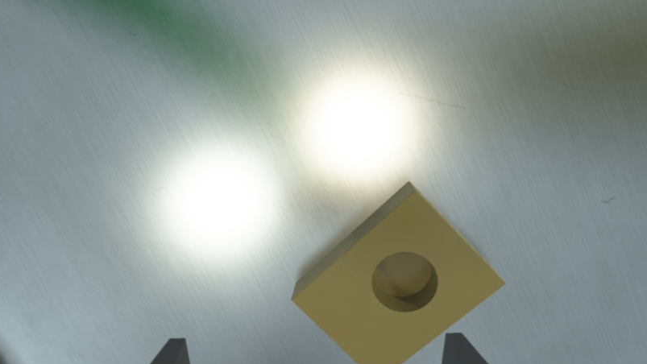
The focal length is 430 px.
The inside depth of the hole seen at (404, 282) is 0.6in.
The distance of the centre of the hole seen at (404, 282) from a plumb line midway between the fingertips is 1.3in.
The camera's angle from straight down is 12 deg.
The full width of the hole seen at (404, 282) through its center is 1.1in.
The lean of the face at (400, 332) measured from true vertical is 90 deg.
